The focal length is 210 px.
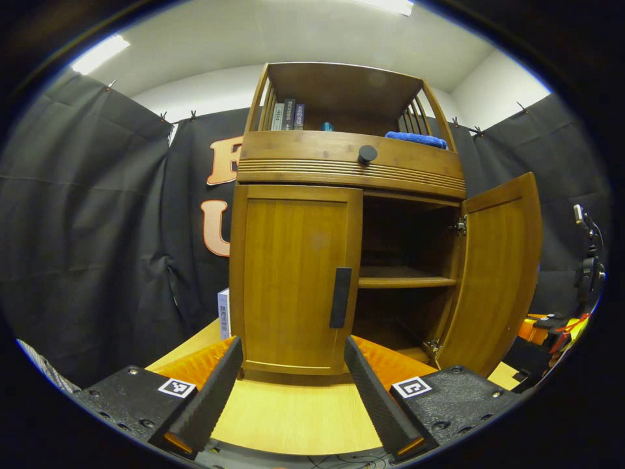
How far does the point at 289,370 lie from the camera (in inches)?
16.99

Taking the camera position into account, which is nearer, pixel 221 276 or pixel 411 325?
pixel 411 325

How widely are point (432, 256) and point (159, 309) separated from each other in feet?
4.276

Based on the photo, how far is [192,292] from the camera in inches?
40.53

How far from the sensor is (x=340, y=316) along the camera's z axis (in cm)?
39.4

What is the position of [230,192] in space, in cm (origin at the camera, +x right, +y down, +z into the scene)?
(-41.0, -24.5, 97.8)

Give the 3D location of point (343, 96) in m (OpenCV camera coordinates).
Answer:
(0.144, -0.657, 0.688)

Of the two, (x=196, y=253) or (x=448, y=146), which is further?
(x=196, y=253)

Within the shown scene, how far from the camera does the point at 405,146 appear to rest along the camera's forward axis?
44.2 centimetres

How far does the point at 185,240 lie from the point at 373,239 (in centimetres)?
97.1

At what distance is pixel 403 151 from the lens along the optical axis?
441mm

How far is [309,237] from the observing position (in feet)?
1.426

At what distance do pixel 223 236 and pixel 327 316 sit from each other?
0.760 meters

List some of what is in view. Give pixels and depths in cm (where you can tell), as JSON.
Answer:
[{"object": "black vertical handle", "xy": [340, 298], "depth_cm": 39.4}, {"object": "wooden shoe cabinet", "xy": [349, 170], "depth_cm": 43.8}, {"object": "light wooden table", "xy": [297, 417]}, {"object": "open door", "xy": [495, 273]}, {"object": "bare inner shelf", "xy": [406, 281], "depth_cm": 45.7}, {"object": "blue cloth", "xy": [415, 138], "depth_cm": 46.3}]

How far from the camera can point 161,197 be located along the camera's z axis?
0.944 m

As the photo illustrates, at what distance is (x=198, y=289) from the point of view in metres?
1.032

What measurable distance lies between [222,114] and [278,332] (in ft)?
4.397

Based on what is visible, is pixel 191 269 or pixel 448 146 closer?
pixel 448 146
